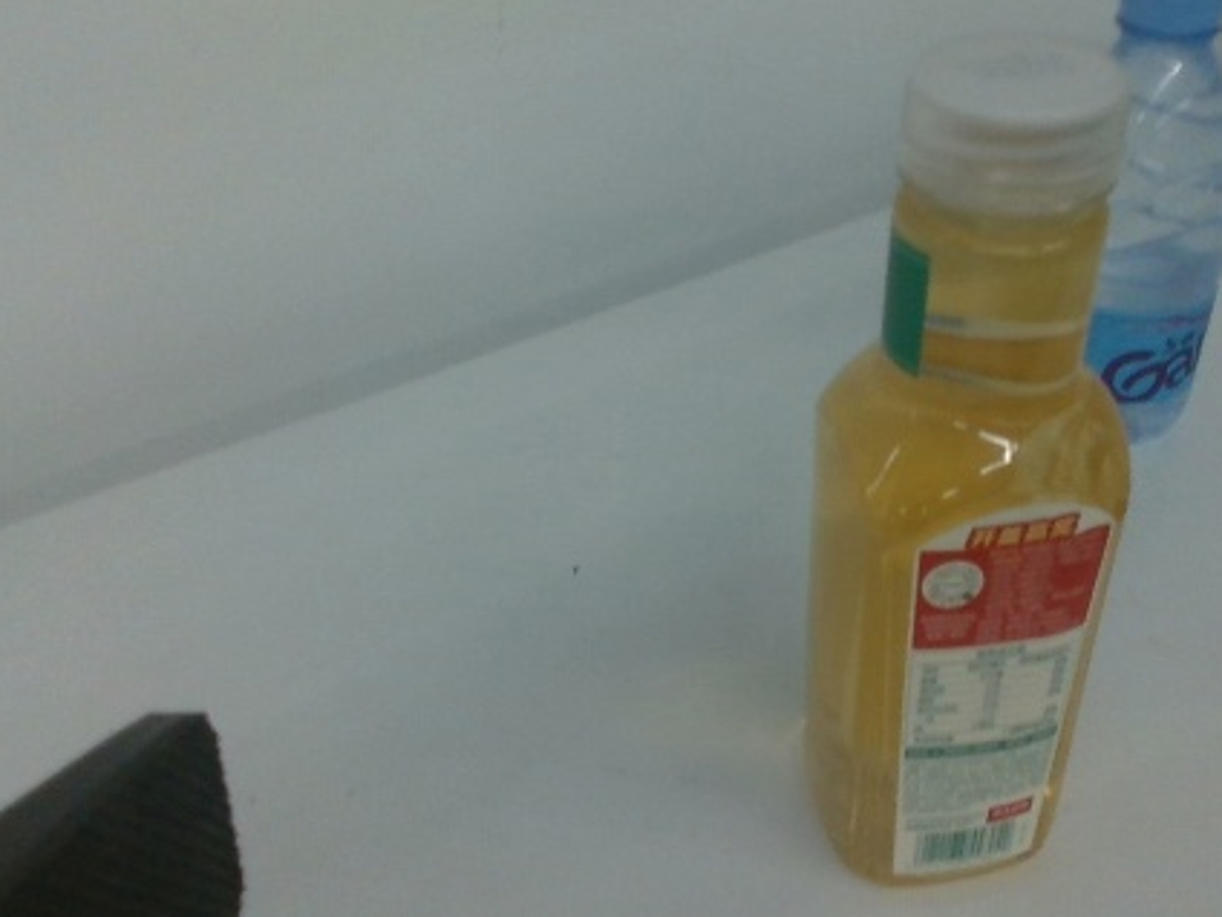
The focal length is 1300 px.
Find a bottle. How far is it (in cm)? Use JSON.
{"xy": [969, 445], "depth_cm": 25.9}
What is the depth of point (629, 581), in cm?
44.4
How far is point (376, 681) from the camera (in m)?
0.414
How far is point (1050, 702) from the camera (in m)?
0.303
